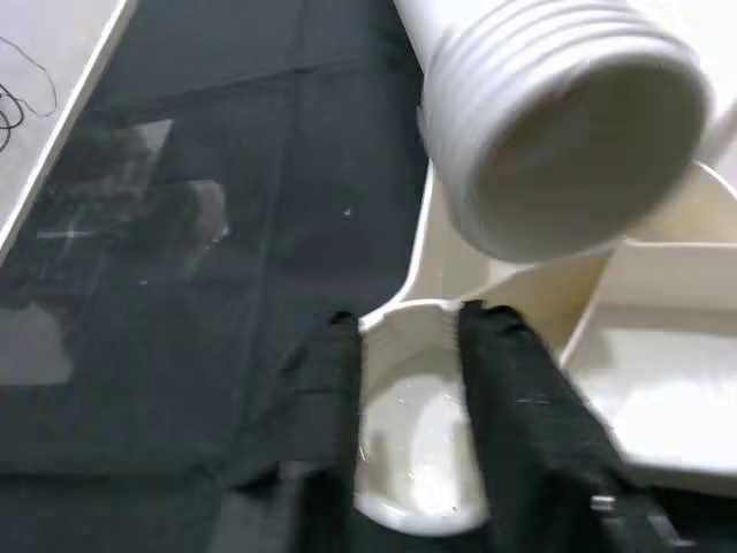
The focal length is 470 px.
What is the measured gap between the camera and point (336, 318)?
0.094 m

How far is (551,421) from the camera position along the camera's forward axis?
2.41 inches

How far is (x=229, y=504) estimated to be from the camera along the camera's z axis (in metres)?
0.056

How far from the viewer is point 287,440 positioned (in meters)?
0.060

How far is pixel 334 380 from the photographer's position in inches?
2.67

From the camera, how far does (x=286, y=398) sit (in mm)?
66

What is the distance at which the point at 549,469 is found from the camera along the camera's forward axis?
57mm

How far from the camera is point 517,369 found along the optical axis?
0.070 metres

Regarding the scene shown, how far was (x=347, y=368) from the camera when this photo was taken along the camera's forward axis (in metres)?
0.072
